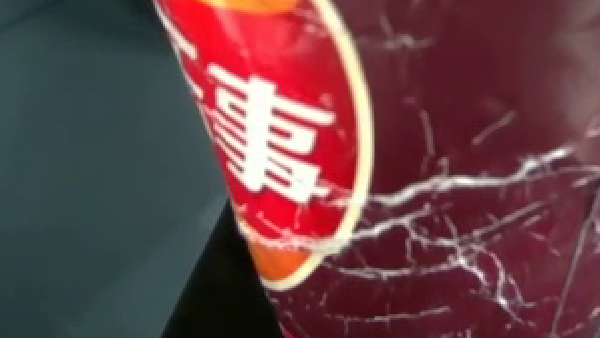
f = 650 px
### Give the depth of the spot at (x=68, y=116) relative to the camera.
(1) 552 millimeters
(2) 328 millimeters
(2)

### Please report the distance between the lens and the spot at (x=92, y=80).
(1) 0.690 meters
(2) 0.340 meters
(2)

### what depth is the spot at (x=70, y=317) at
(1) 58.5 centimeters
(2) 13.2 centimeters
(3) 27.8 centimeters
(3)

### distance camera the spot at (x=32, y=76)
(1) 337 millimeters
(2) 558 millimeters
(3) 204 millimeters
(1)

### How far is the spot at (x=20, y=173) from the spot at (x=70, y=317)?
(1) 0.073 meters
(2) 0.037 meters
(1)

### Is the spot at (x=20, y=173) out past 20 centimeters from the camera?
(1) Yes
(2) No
(1)

